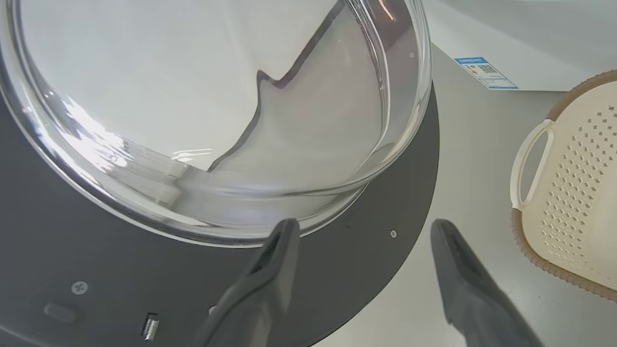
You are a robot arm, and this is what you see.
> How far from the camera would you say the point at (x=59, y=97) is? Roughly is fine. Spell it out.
One hundred ninety-nine millimetres
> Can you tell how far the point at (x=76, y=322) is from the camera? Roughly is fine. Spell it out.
One hundred ninety-three millimetres
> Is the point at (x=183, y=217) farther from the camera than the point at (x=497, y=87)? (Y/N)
N
